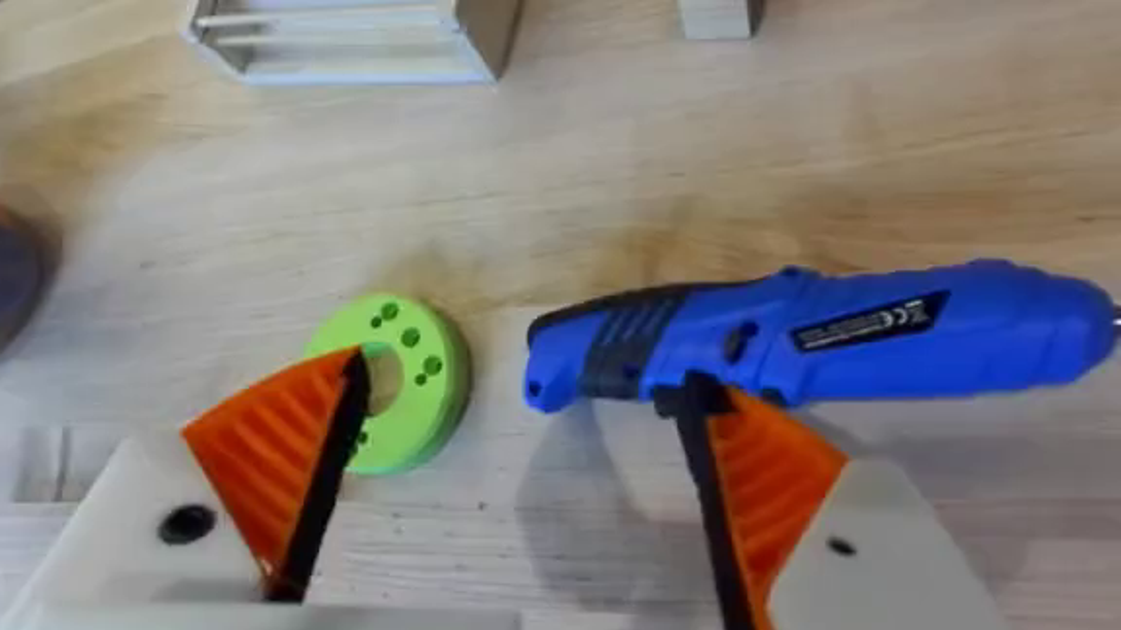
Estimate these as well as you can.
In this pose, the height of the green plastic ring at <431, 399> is 0.8 in.
